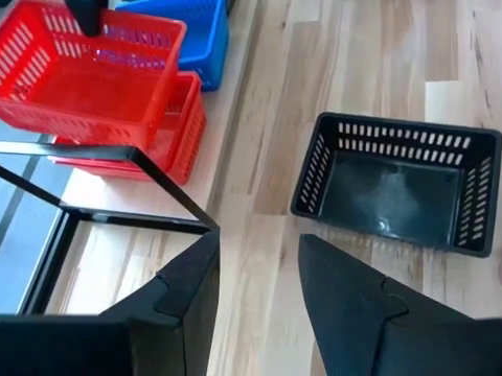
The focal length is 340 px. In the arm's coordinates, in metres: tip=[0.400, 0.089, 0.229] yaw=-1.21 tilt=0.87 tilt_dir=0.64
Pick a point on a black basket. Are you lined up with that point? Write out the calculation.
Black basket: pixel (400, 183)
Spot straight below the gripper: (330, 325)
Gap right in the image ≈ 0.088 m
Gap up in the image ≈ 0.134 m
Image right, in the arm's axes = (cos(yaw), sin(yaw)) = (cos(-1.21), sin(-1.21)) = (0.353, -0.936)
Image up, in the arm's axes = (-sin(yaw), cos(yaw)) = (0.936, 0.353)
Move = gap right · image right + gap up · image up = 0.088 · (0.353, -0.936) + 0.134 · (0.936, 0.353) = (0.156, -0.035) m
Goal = tip + move = (0.400, 0.089) + (0.156, -0.035) = (0.556, 0.054) m
Length of the move = √(0.156² + (-0.035)²) = 0.160 m
Lined up (within 0.02 m)? 0.160 ≥ 0.02, so no
